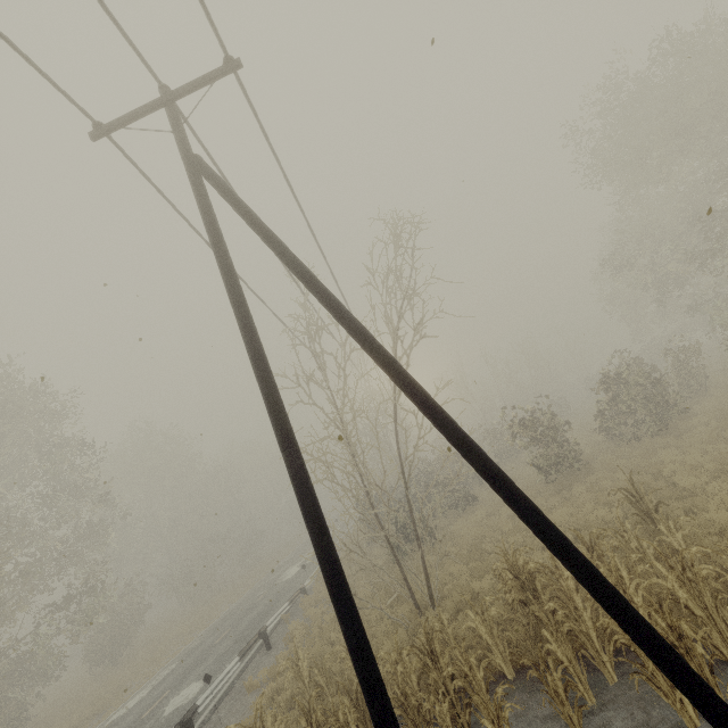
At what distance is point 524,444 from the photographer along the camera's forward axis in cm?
1661

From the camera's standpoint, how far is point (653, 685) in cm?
505

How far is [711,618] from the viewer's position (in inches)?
215

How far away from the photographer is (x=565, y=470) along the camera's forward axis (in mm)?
16469

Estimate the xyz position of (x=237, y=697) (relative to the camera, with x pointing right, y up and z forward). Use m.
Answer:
(-4.12, -10.85, 11.83)

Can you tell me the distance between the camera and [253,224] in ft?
18.7

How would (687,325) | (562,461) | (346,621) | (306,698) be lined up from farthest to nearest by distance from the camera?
(687,325), (562,461), (306,698), (346,621)

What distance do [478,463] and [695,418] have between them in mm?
16366

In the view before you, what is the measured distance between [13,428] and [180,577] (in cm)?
2174

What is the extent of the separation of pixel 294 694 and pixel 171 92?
1424 cm

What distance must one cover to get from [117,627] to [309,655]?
23484 mm

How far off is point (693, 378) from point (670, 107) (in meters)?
13.9

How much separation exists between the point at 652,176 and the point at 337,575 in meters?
27.4

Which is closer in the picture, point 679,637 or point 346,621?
point 346,621

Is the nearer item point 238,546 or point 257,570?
point 257,570

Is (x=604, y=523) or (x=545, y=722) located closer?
(x=545, y=722)

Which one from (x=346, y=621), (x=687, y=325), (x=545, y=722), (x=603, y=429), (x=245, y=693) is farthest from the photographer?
(x=687, y=325)

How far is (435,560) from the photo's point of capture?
14617 mm

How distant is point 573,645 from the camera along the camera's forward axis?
6.19 metres

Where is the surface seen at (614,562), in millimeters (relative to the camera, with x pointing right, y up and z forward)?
(4490, -3553, 6516)
